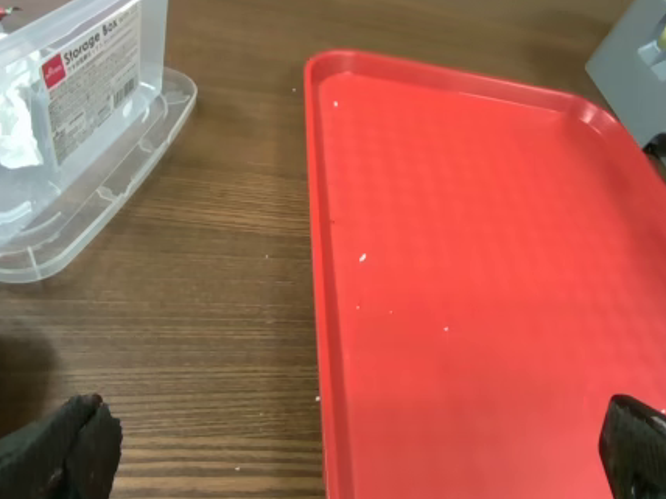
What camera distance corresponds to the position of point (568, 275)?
0.319 meters

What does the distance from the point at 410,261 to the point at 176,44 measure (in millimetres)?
256

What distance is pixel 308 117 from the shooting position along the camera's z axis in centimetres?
34.2

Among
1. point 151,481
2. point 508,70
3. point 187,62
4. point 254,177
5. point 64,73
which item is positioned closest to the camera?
point 151,481

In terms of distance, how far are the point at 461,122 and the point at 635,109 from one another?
0.656 feet

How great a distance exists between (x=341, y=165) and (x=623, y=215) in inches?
8.84

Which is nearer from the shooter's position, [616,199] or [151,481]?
[151,481]

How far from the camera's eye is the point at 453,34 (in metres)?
0.530

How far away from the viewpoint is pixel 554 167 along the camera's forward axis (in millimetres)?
399

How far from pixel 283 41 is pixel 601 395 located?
1.191 feet

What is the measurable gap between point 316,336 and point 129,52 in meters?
0.177

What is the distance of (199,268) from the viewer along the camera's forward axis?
26.6cm

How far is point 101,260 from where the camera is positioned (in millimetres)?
256

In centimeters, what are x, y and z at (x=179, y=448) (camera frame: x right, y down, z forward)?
(-6.1, 8.0, 20.7)

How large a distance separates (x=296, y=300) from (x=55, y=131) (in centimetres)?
13.7

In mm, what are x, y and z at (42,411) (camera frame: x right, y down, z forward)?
(-114, 64, 206)

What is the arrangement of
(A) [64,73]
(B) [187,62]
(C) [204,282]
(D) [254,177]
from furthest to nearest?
(B) [187,62], (D) [254,177], (C) [204,282], (A) [64,73]

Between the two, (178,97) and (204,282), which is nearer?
(204,282)

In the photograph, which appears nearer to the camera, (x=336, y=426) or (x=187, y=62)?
(x=336, y=426)

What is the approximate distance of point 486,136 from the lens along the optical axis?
0.405 metres

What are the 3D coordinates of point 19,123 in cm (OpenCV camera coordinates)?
(-12.8, -5.2, 21.1)

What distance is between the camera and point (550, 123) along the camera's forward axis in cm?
44.3

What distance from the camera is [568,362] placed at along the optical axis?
274 millimetres
